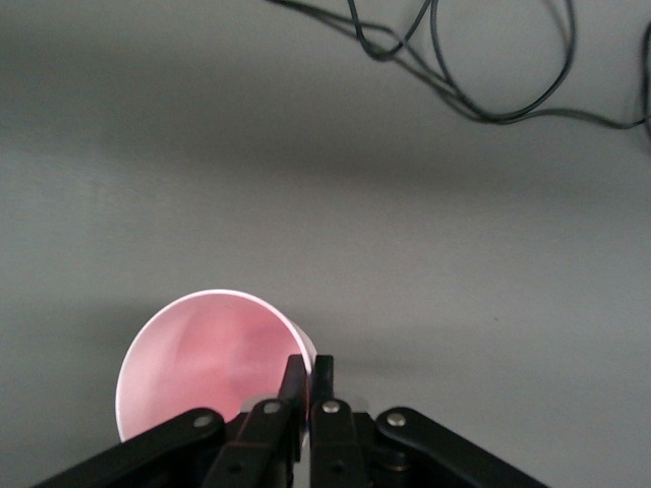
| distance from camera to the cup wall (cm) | 20 |
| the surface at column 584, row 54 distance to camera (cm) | 34 |
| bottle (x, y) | no bottle visible |
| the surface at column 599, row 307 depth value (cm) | 33 |
